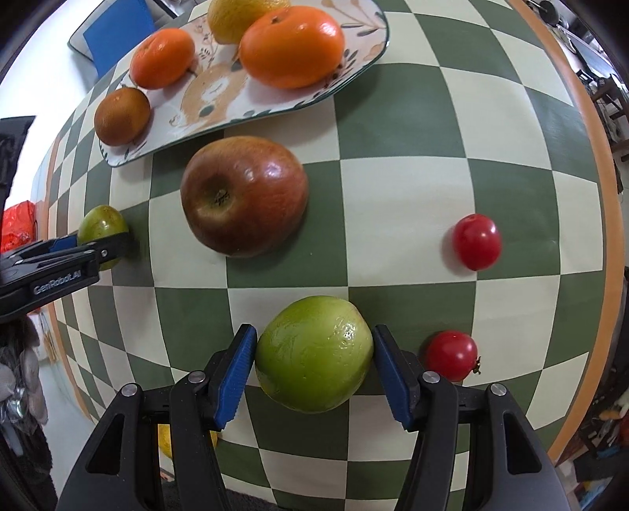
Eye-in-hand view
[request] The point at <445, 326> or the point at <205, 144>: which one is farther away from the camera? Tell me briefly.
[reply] The point at <205, 144>, I'd say.
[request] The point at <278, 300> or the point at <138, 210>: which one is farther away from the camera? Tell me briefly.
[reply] The point at <138, 210>, I'd say.
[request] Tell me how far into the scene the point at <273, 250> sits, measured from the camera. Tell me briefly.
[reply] The depth is 5.9 inches.
